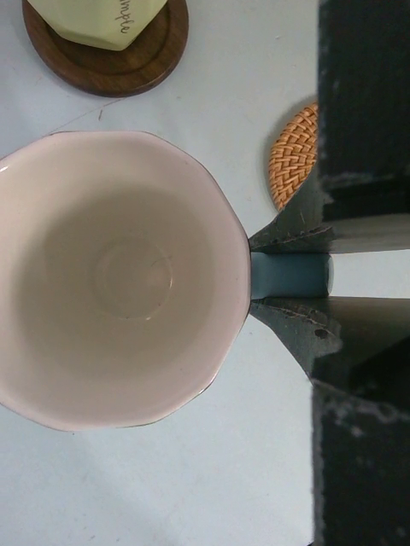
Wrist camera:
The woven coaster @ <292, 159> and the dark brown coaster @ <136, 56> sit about 10.8 centimeters from each other.
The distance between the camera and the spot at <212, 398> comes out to 22.8 centimeters.
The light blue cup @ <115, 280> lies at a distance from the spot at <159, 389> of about 4.8 centimeters.
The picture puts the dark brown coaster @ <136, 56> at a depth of 20.7 centimeters.
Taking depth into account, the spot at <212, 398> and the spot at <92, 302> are 12.4 centimeters apart.
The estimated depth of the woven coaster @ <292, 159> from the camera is 22.6 centimeters.
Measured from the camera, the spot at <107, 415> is 10.3 centimeters away.
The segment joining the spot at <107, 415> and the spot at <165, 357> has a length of 2.5 centimeters.
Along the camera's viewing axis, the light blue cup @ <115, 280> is 13.9 centimeters out.
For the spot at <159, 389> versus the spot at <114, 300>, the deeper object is the spot at <114, 300>.
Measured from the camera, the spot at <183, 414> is 22.5 centimeters away.
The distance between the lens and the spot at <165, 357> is 11.8 centimeters.
